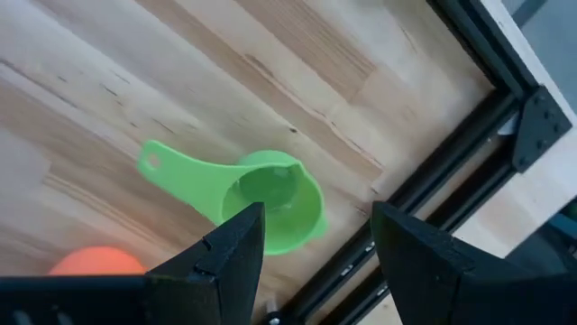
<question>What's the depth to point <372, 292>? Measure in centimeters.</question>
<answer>32.0</answer>
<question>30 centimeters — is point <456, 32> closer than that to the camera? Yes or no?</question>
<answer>Yes.</answer>
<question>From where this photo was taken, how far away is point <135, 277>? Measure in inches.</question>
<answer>1.4</answer>
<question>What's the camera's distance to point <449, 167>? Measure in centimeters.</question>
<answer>27.6</answer>
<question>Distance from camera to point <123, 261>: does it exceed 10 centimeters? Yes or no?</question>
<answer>Yes.</answer>
